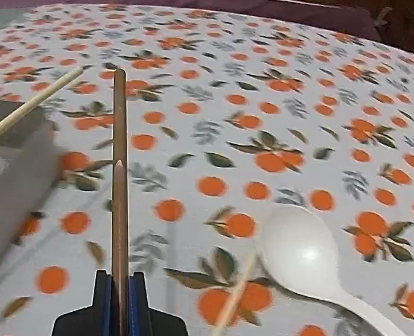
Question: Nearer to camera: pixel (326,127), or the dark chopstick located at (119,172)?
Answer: Going with the dark chopstick located at (119,172).

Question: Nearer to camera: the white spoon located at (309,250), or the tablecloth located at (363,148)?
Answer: Going with the white spoon.

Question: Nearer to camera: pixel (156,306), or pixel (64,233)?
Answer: Going with pixel (156,306).

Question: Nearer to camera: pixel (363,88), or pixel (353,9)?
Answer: Going with pixel (363,88).

